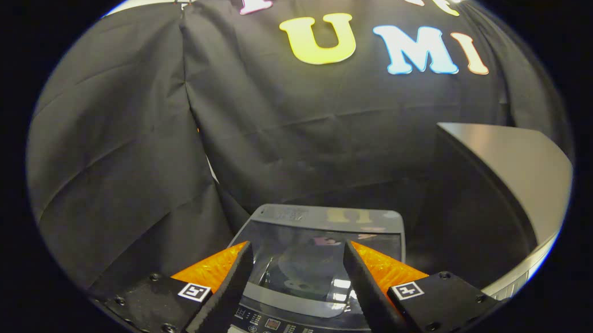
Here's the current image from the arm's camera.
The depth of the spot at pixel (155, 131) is 587 mm.
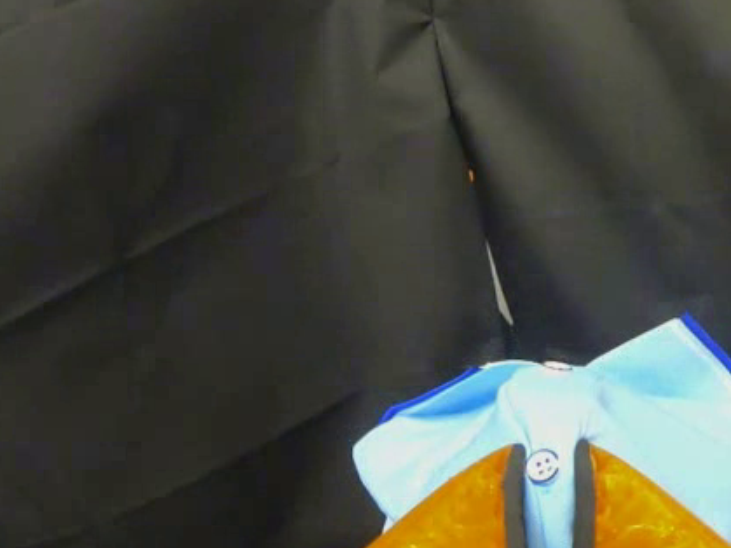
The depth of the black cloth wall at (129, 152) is 673 mm.
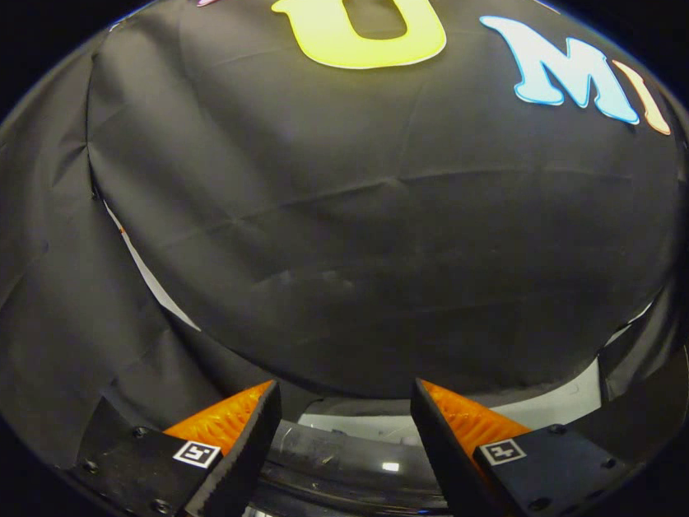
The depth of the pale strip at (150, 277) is 533 mm.
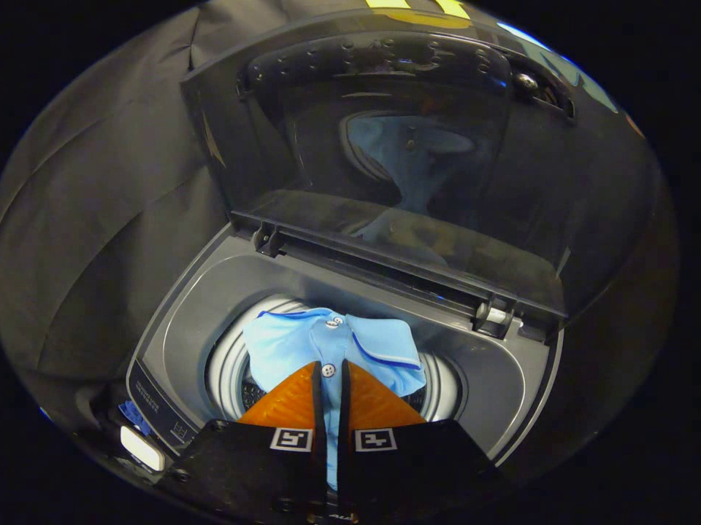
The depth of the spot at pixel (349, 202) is 195 mm.
